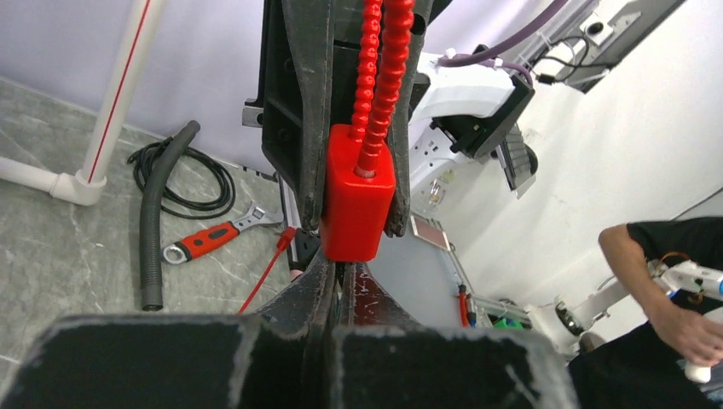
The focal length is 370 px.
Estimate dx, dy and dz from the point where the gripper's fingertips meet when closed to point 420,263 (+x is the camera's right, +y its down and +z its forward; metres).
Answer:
(0.160, 0.128, 0.792)

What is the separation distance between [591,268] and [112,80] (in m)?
2.46

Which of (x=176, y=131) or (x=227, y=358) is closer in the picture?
(x=227, y=358)

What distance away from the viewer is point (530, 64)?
2.464 ft

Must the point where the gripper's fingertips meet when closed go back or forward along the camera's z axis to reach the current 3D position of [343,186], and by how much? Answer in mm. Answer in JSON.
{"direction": "back", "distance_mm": 54}

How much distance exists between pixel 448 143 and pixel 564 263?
189.7 cm

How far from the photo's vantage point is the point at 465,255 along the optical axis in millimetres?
1768

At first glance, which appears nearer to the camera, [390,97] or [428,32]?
[390,97]

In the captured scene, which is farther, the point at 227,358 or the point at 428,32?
the point at 428,32

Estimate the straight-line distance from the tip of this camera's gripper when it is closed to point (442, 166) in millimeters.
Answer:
400

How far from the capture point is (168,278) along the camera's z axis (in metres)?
0.49

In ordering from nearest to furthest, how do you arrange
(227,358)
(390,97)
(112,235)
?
(227,358)
(390,97)
(112,235)

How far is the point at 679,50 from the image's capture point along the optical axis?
114.5 cm

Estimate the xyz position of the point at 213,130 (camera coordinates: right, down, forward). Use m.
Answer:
(-0.297, -0.153, 0.740)

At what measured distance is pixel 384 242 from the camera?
900mm

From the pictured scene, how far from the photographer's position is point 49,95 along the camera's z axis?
58.6 cm

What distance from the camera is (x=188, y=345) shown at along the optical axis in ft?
0.11

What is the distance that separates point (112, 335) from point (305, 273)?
0.250 ft

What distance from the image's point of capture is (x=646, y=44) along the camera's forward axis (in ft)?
3.61

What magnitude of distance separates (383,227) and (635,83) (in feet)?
4.82

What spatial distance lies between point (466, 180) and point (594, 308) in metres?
0.58

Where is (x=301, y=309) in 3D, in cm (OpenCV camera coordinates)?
(-1.3, 2.3, 8.2)

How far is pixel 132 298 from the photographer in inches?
17.65

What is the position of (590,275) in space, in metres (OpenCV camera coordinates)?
(1.408, 0.422, 2.236)

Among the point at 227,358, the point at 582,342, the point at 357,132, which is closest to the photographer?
the point at 227,358

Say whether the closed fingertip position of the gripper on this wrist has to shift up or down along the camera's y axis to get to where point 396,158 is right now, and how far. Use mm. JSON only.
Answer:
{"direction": "up", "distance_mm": 32}

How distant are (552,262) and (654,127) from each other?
2.920 ft
